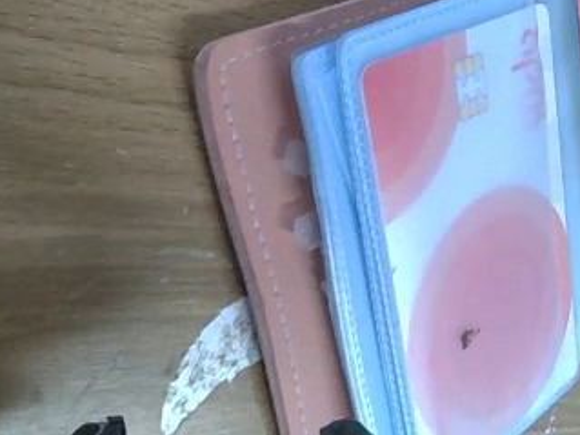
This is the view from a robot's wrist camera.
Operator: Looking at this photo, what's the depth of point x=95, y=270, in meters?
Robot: 0.107 m.
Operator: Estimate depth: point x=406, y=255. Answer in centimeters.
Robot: 12.8 cm.
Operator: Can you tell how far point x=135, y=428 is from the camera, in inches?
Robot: 4.5 in.
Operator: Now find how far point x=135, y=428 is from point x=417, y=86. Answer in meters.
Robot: 0.074 m.
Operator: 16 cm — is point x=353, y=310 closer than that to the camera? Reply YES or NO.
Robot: YES.
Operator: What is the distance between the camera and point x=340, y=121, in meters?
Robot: 0.116 m.
